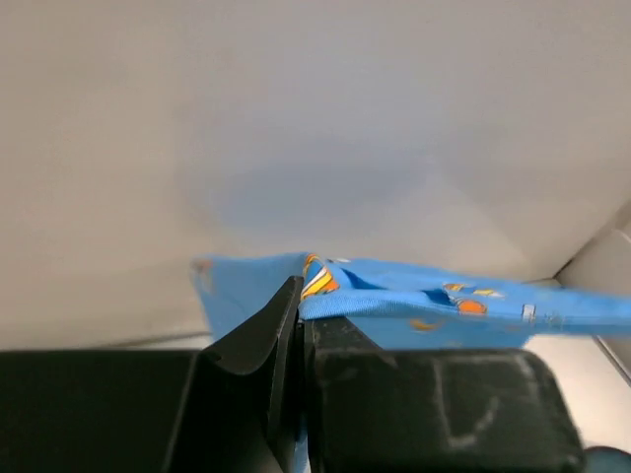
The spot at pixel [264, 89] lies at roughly 30 cm from the camera.
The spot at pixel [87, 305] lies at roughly 43 cm from the camera.
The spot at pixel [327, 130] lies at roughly 34 cm from the camera.
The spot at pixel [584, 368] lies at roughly 67 cm from the camera.
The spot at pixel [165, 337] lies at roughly 53 cm from the camera.
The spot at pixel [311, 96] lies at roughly 31 cm from the camera.
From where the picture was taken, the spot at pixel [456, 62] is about 33 cm away.
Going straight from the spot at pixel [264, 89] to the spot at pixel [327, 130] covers 7 cm.
